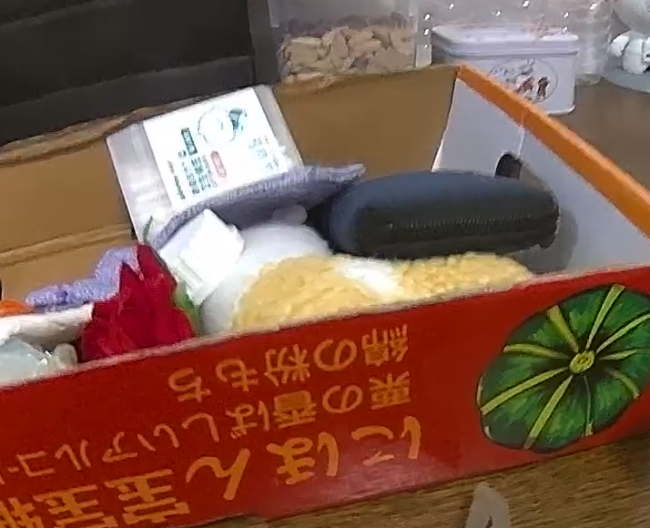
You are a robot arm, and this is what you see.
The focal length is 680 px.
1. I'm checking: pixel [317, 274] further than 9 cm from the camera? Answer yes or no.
Yes.
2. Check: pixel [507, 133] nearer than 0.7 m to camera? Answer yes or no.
Yes.
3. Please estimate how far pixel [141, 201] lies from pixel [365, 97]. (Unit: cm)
13.3 cm.
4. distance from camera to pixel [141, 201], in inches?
11.8 in.
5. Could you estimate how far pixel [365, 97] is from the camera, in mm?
360 mm.
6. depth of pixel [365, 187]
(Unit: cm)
23.2 cm.
